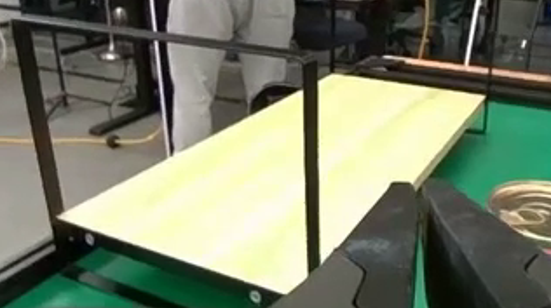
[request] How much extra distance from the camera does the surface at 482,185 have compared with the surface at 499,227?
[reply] approx. 16.7 in
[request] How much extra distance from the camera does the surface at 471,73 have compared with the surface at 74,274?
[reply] approx. 15.3 in
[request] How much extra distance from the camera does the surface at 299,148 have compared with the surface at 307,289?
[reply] approx. 16.6 in
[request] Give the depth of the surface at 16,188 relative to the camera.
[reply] approx. 97.2 in
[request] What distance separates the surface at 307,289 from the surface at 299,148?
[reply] approx. 16.6 in
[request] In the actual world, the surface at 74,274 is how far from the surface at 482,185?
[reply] approx. 13.5 in
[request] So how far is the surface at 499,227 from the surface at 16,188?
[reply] approx. 103.0 in
